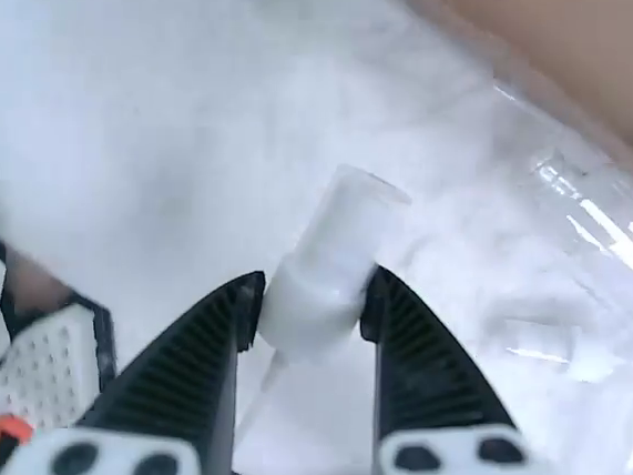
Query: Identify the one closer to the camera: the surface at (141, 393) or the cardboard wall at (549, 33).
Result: surface at (141, 393)
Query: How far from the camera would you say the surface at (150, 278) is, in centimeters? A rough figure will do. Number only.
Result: 23
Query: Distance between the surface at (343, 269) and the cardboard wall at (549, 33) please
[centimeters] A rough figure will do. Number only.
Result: 12
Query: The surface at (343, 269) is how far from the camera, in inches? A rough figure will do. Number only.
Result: 5
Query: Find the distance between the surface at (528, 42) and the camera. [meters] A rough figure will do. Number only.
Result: 0.18
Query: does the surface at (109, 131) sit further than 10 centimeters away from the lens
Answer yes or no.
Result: Yes.
